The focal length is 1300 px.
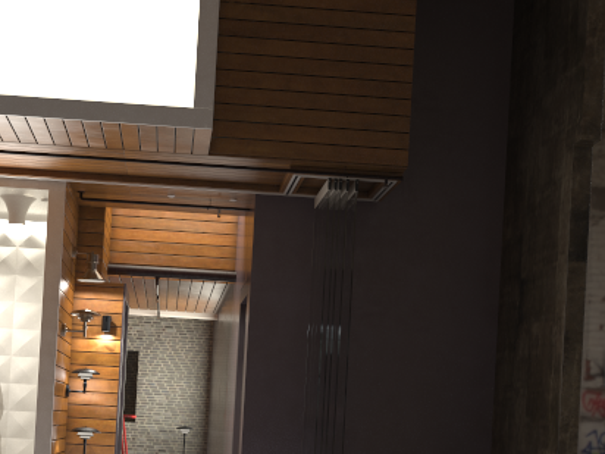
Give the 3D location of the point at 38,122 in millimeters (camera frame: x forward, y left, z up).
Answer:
(9524, 1910, 749)

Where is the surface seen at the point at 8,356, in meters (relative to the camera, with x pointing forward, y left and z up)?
(12.88, 2.95, -1.28)

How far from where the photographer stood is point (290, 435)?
37.9ft

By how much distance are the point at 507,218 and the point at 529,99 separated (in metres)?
1.08

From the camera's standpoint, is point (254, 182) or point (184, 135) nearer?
point (184, 135)

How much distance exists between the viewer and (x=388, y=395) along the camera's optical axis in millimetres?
11681

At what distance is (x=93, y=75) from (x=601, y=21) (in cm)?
414

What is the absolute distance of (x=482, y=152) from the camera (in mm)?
12092

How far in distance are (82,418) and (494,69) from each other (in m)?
5.21

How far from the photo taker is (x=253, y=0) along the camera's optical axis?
10.6 meters

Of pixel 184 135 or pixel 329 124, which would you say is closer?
pixel 184 135

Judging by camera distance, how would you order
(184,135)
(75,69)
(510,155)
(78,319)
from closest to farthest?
(184,135) → (75,69) → (510,155) → (78,319)

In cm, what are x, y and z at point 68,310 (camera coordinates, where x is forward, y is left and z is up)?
(1243, 225, -80)

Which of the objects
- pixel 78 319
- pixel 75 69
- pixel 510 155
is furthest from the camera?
pixel 78 319

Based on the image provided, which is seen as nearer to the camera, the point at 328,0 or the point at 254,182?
the point at 328,0

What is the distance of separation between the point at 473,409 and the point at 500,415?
1.03ft

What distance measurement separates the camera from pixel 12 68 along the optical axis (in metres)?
11.1

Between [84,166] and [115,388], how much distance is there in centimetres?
284

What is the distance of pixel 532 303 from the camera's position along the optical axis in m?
10.8

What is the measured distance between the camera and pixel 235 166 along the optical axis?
10.5 meters

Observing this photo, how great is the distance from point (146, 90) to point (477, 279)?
341cm

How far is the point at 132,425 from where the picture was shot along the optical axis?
2064 cm

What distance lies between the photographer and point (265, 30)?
10580mm
